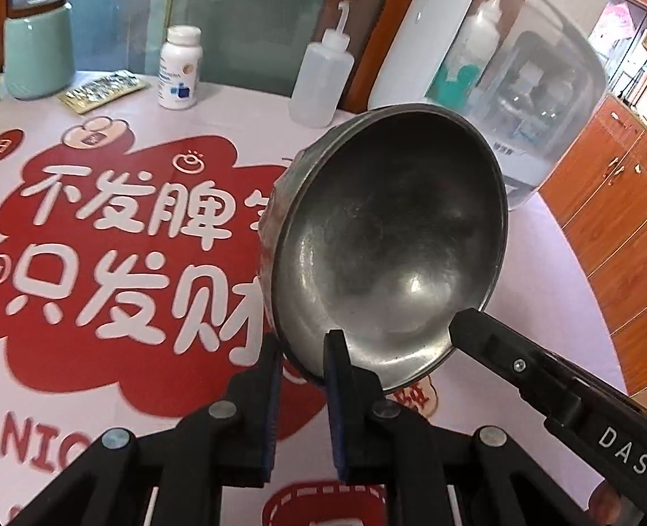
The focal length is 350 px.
**Question:** Need depth of the spot at pixel column 249, row 279 from the camera.
1: 15.6 cm
2: 9.1 cm
3: 26.9 cm
**Answer:** 3

**Question:** Need depth of the spot at pixel column 37, row 154 from the camera.
1: 2.5 cm
2: 5.5 cm
3: 12.0 cm
4: 26.4 cm
**Answer:** 4

**Question:** Need depth of the spot at pixel column 500, row 251 from the camera.
1: 22.4 cm
2: 14.5 cm
**Answer:** 2

**Question:** Need depth of the spot at pixel column 157, row 78 from the camera.
1: 40.8 cm
2: 25.9 cm
**Answer:** 1

**Question:** Need depth of the spot at pixel column 34, row 252 from the camera.
1: 21.0 cm
2: 41.5 cm
**Answer:** 1

**Question:** Need depth of the spot at pixel column 559, row 416 from the camera.
1: 13.5 cm
2: 8.4 cm
3: 5.2 cm
**Answer:** 2

